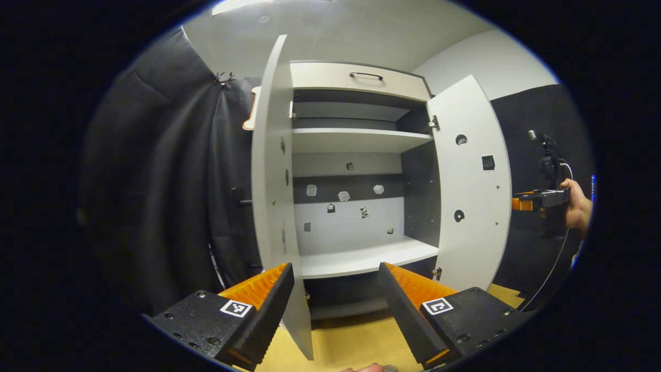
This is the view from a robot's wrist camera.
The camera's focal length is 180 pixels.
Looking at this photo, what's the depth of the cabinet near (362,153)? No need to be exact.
741 millimeters

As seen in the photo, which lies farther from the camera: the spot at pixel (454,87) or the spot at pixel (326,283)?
the spot at pixel (326,283)

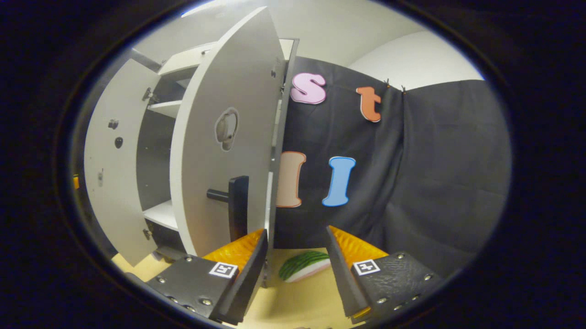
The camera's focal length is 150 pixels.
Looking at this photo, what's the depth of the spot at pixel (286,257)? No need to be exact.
671 millimeters

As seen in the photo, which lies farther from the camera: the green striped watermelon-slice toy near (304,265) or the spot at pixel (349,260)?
the green striped watermelon-slice toy near (304,265)

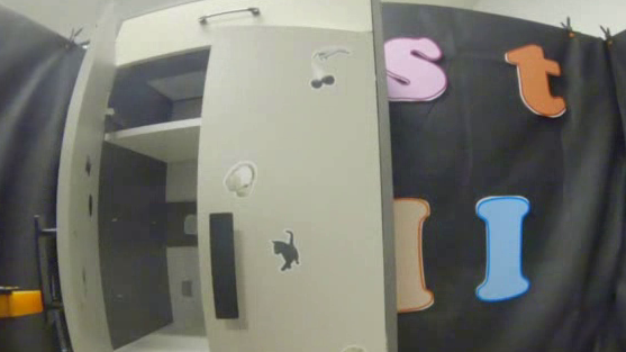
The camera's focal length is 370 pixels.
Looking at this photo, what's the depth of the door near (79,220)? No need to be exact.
456 millimeters

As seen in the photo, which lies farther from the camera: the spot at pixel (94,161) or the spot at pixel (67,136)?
the spot at pixel (94,161)

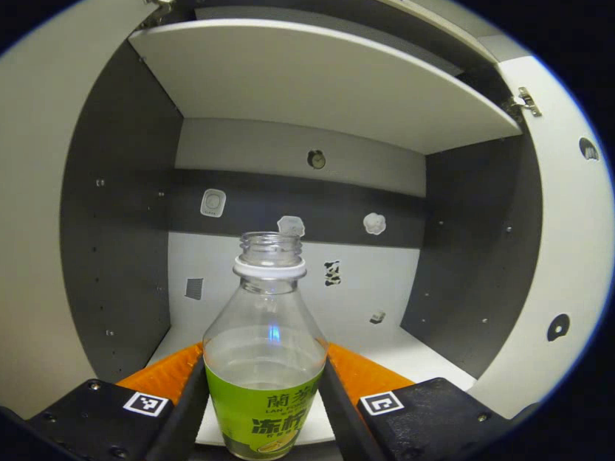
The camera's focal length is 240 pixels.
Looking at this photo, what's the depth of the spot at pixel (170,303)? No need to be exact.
329 millimeters

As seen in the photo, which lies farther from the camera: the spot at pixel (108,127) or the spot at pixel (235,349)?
the spot at pixel (108,127)

